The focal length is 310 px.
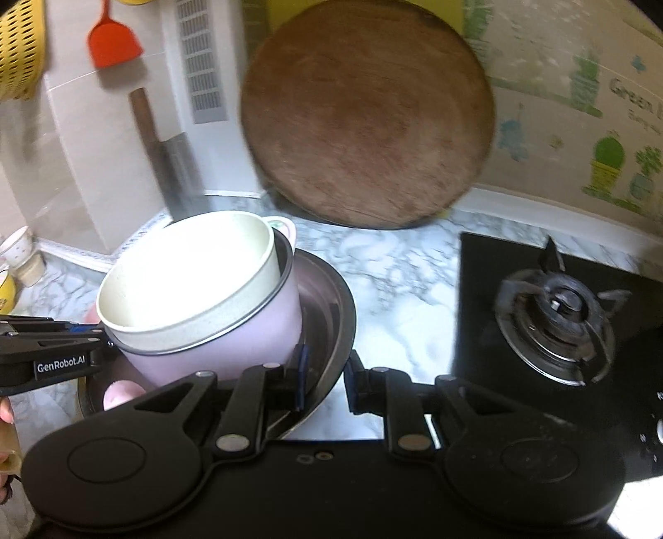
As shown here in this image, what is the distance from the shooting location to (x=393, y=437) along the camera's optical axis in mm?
59

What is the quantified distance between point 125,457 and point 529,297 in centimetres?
43.2

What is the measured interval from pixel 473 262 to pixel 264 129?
38.2 centimetres

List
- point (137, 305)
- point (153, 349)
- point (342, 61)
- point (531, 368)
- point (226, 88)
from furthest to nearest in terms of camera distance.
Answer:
point (226, 88), point (342, 61), point (531, 368), point (137, 305), point (153, 349)

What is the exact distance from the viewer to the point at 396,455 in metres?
0.054

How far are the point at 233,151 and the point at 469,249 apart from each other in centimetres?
43.6

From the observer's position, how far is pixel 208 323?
111mm

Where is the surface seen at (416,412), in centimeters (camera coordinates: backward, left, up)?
(-6.9, -2.3, -3.2)

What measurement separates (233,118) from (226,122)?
1.8cm

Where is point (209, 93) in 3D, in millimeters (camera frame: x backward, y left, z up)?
(-428, 198, 321)

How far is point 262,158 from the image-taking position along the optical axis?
470 millimetres

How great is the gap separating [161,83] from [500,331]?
2.133 feet

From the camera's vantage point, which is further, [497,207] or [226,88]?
[497,207]

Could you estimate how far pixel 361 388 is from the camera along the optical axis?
0.318 ft

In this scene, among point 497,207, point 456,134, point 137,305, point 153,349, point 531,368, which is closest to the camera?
point 153,349

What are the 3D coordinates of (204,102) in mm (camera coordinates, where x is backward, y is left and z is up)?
(-442, 210, 311)

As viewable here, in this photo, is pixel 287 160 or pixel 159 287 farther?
pixel 287 160

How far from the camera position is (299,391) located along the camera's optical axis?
3.77 inches

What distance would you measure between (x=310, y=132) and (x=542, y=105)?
41.1 centimetres

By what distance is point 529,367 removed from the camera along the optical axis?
290mm

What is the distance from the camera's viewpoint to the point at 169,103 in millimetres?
437

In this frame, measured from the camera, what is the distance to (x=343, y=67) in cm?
34.2

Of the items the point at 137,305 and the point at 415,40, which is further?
the point at 415,40
